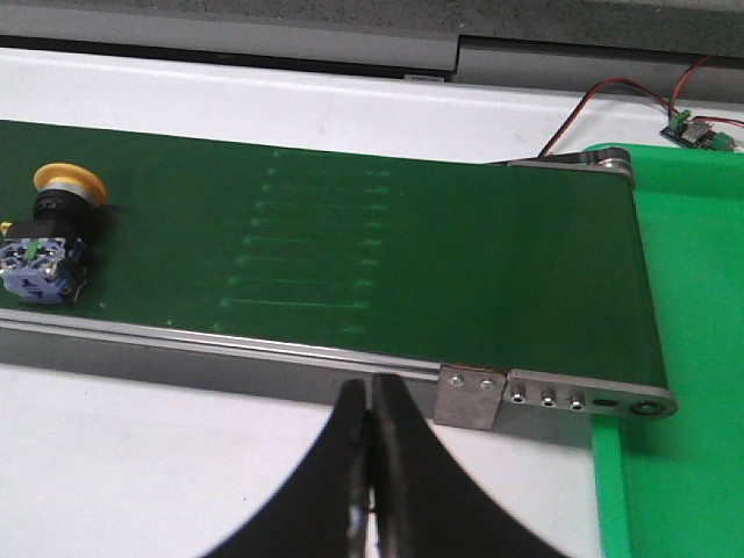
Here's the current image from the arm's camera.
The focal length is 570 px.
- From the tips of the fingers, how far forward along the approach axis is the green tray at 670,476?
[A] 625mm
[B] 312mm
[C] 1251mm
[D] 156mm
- D
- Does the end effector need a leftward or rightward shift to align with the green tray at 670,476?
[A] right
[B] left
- A
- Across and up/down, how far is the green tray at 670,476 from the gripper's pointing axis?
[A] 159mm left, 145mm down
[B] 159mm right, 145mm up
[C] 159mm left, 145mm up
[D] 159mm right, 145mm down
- D
